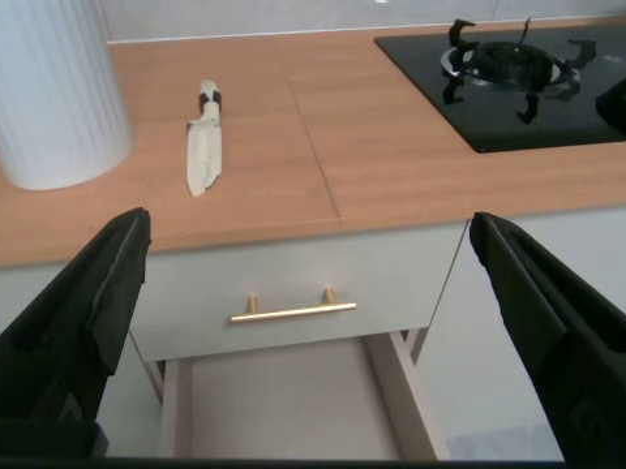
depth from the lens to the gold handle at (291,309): 17in
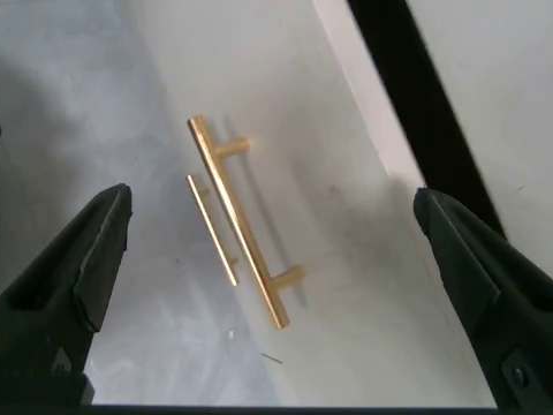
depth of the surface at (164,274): 25in
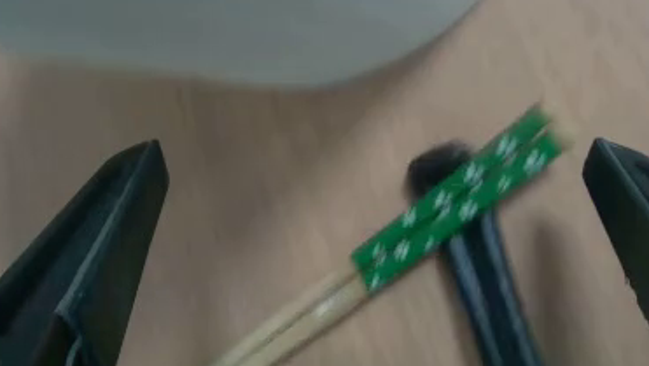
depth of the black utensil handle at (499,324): 6in
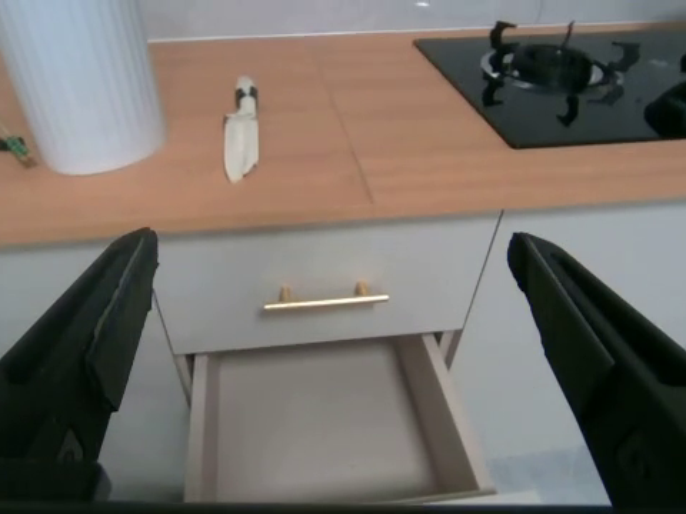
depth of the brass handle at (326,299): 19in
